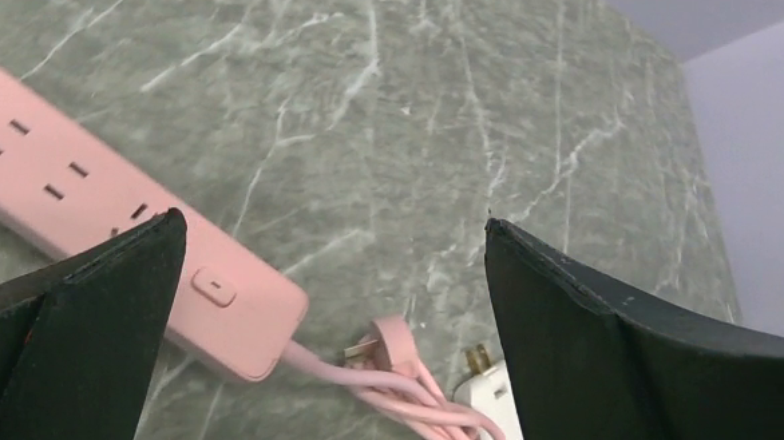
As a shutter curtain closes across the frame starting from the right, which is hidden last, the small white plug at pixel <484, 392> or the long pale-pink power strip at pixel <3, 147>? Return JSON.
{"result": "the long pale-pink power strip"}
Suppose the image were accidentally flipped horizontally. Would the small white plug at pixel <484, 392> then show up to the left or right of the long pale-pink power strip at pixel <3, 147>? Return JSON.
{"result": "left"}
